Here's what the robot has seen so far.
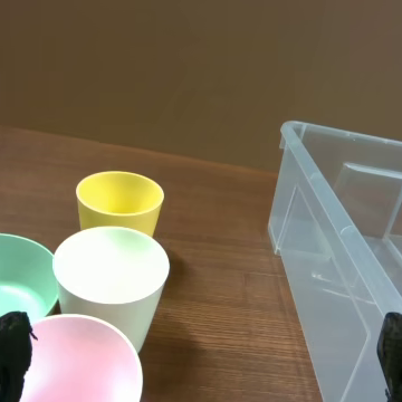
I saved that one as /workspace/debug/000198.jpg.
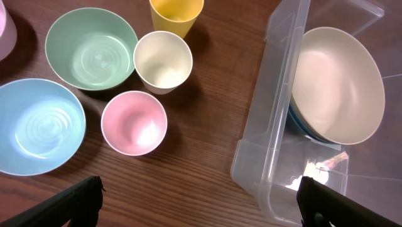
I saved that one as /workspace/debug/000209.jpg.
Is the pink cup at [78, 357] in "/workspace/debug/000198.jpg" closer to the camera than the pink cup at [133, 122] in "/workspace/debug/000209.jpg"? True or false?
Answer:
True
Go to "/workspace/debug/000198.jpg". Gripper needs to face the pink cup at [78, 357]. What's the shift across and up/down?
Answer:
7.3 cm to the left, 9.9 cm down
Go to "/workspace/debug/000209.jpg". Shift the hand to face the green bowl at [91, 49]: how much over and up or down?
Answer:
17.4 cm to the left, 2.2 cm up
